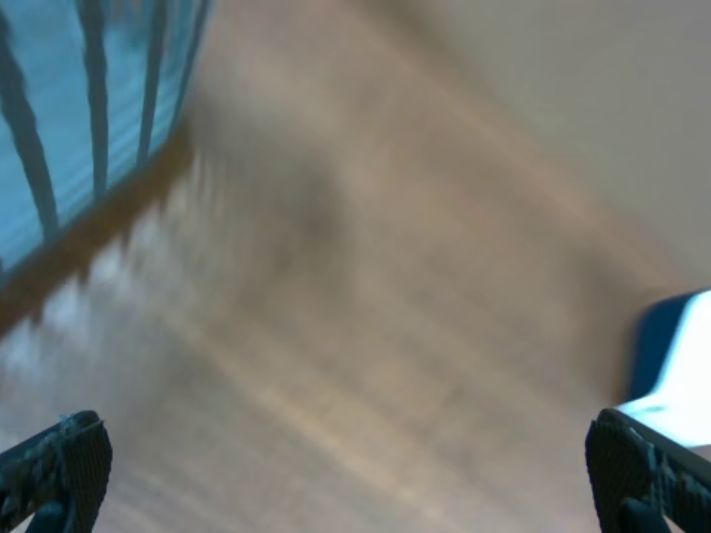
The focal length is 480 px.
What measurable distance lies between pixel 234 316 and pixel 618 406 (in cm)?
34.9

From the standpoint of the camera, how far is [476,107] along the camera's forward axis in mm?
518

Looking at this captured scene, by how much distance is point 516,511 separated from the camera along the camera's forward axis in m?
0.367

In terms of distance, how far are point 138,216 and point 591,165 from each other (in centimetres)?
43.8

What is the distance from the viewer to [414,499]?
341 mm

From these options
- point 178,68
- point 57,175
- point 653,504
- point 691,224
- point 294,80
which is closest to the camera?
point 653,504

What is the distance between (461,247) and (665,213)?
235mm

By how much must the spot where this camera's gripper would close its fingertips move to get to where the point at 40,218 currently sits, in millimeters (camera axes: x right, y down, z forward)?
(-161, -59, 150)

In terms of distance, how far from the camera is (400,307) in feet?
1.292

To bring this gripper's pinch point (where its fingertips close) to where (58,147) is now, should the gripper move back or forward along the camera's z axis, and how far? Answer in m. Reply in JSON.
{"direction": "forward", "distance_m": 0.116}

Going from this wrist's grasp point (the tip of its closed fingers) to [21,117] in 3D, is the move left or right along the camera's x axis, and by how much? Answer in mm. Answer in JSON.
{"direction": "left", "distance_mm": 121}

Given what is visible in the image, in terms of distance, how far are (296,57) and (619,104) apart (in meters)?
0.302

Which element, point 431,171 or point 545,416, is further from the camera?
point 431,171

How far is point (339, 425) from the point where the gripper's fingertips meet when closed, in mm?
258

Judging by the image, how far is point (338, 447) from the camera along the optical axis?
335 mm

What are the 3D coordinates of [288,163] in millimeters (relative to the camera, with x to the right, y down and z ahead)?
(-56, -86, 404)

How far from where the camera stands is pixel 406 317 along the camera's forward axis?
0.393 m

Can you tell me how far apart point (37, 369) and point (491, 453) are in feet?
1.058

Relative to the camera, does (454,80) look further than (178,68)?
Yes

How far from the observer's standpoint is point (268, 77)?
0.430m

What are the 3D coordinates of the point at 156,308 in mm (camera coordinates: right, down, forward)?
(-135, 29, 323)

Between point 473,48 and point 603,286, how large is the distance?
27.4 cm

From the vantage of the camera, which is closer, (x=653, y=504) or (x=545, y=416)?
(x=653, y=504)

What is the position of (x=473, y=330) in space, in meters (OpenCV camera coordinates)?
(0.101, 0.055, 0.412)

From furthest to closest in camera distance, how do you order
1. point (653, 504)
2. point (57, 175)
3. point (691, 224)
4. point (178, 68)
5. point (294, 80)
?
point (691, 224)
point (294, 80)
point (178, 68)
point (57, 175)
point (653, 504)

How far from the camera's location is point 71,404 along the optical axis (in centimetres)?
28.5

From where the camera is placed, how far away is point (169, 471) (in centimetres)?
29.2
